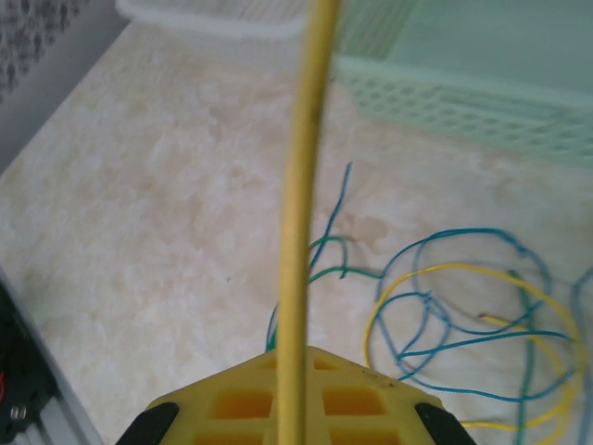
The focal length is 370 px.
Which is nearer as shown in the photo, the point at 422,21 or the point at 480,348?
the point at 480,348

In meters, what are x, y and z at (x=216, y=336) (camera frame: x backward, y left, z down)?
(-0.308, 0.068, 0.093)

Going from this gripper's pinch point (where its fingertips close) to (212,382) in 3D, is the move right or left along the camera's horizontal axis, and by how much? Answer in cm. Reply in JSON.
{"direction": "left", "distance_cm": 1.7}

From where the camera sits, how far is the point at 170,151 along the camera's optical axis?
1.363 ft

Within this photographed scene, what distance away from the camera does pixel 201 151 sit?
396 mm

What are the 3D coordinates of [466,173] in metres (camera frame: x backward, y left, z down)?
(-0.281, -0.131, -0.041)

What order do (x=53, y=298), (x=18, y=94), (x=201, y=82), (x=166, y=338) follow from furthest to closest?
(x=18, y=94)
(x=201, y=82)
(x=53, y=298)
(x=166, y=338)

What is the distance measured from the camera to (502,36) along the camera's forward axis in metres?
0.31

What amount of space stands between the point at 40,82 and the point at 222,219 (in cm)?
45.2

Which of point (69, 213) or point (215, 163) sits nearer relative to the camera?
point (215, 163)

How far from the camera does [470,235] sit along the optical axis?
0.26m

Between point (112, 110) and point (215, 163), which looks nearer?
point (215, 163)

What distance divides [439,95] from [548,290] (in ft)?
0.48

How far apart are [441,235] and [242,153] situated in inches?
8.26

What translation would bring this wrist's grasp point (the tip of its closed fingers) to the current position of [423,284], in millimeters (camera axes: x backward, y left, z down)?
(-169, -91, 6)

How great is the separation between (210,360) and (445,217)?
22.0 centimetres

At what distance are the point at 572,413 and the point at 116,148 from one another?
0.50m

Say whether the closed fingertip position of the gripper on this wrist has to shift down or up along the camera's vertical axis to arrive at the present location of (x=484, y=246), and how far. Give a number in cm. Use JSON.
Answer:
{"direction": "up", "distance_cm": 2.1}

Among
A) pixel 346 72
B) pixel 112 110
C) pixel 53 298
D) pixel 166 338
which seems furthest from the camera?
pixel 112 110

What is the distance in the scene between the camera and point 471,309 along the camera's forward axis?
0.25m

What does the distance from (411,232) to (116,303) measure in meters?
0.29

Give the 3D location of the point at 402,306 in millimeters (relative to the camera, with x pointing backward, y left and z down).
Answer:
(-262, -76, 58)

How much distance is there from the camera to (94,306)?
0.37 m

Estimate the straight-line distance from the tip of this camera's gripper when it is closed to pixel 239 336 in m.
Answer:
0.22

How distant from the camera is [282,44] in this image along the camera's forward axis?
28.2cm

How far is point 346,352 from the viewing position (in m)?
0.26

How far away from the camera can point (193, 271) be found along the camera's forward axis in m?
0.34
